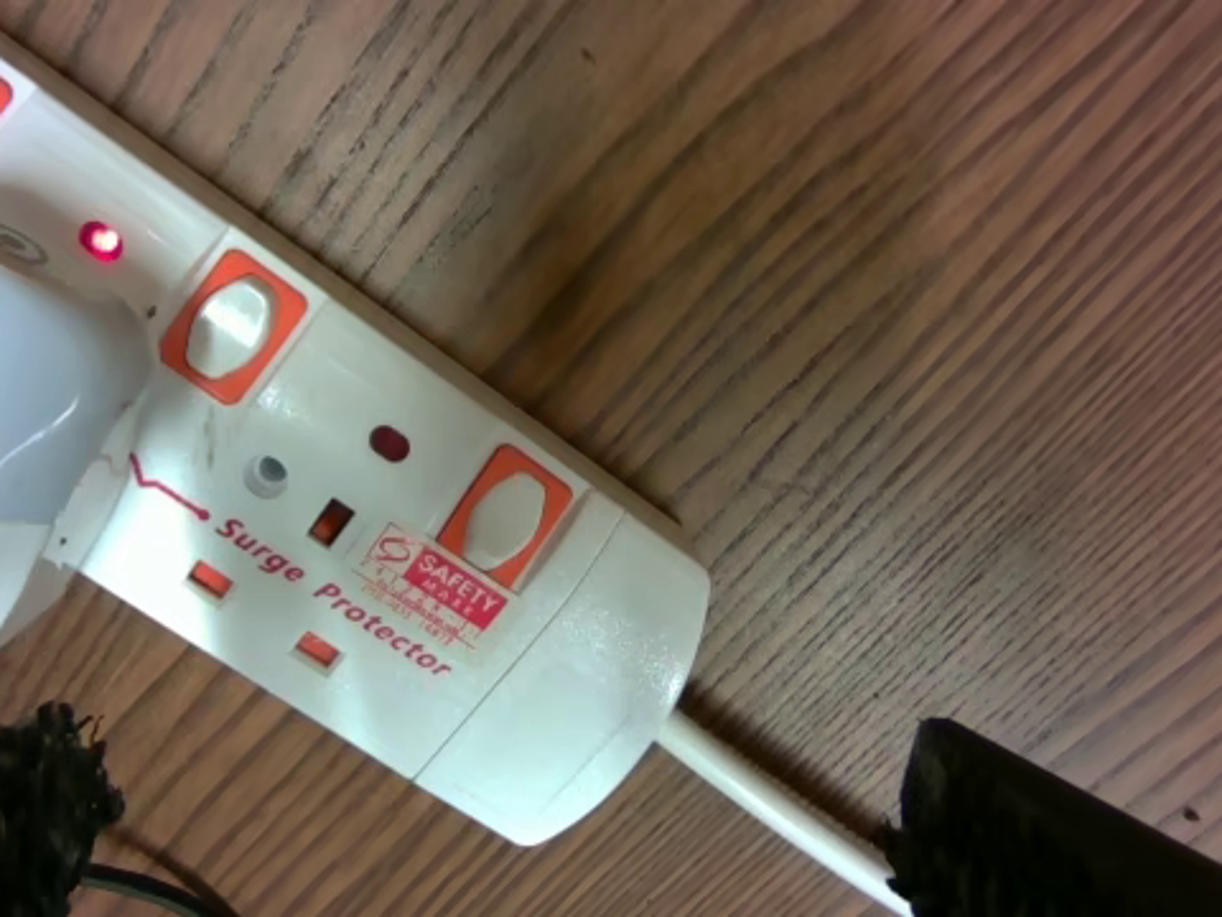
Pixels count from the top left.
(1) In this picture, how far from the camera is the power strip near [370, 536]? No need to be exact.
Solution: 14 cm from the camera.
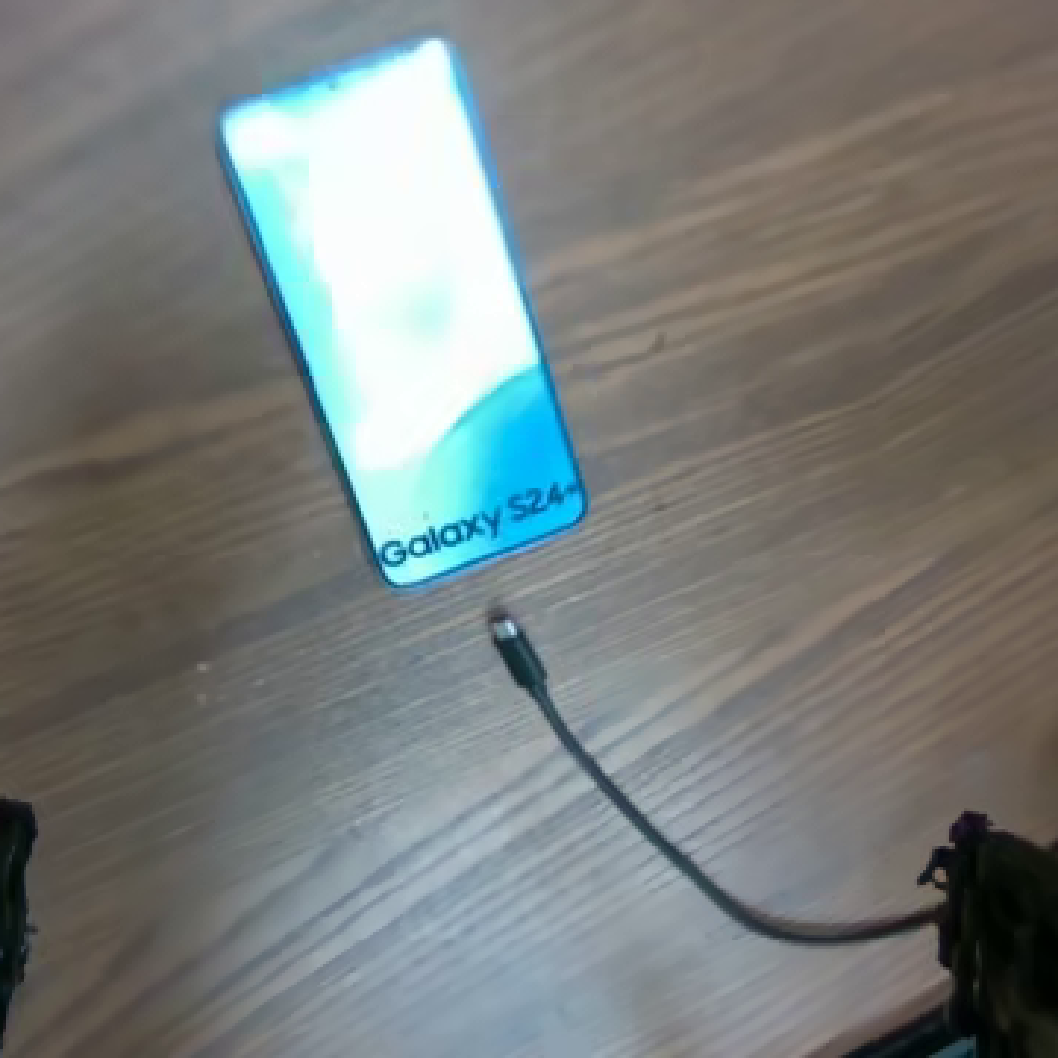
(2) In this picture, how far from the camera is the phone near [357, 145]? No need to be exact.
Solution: 28 cm from the camera.
